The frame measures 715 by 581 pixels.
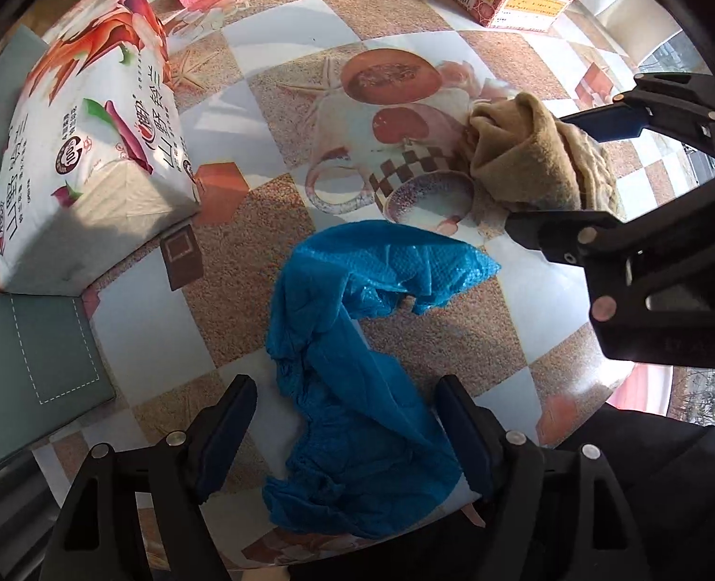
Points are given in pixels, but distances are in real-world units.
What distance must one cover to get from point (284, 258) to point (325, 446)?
7.6 centimetres

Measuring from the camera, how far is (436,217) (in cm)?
11.9

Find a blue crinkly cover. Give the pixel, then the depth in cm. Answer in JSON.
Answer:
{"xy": [352, 359], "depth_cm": 8.5}

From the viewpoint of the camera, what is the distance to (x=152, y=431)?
10.9 cm

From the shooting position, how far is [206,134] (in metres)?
0.111

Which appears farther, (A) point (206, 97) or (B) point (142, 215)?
(A) point (206, 97)

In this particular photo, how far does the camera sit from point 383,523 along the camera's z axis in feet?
0.297

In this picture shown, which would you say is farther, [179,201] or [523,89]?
[523,89]

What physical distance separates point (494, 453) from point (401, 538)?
101mm

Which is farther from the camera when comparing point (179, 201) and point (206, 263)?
point (206, 263)

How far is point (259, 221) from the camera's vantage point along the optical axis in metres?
0.115

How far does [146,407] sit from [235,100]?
6.31 inches

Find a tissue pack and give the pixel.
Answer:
(92,138)

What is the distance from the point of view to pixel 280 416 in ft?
0.368

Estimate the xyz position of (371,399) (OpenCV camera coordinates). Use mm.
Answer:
(4, 34, 86)

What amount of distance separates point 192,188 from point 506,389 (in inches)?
6.38

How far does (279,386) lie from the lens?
0.104 m

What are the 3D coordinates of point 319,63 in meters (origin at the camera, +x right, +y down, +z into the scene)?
(-0.017, -0.116, 0.115)

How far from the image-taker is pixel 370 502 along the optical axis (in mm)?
95
